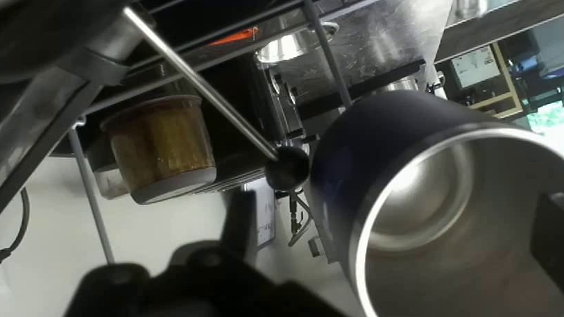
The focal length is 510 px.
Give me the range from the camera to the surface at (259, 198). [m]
Its depth is about 1.357 m.
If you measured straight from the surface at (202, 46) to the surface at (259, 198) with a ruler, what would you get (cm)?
104.7 cm
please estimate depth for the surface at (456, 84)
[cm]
It's roughly 471.3 cm from the lens.
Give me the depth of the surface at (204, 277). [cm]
Roughly 11.0 cm.
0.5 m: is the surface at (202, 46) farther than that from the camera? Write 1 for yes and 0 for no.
0
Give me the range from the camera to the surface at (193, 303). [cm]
About 11.2 cm from the camera.
